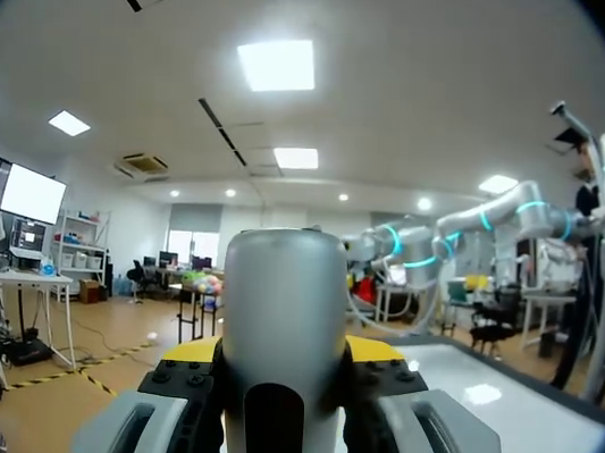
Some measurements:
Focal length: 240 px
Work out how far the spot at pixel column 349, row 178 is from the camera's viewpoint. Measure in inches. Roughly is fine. 162 in
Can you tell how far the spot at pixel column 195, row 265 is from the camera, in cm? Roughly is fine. 505 cm
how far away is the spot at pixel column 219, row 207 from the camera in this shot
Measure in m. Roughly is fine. 5.49 m
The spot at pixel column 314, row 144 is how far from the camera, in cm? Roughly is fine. 310 cm
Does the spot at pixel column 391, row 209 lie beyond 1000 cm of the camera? no
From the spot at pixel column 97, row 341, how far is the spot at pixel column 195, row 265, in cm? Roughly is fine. 347 cm
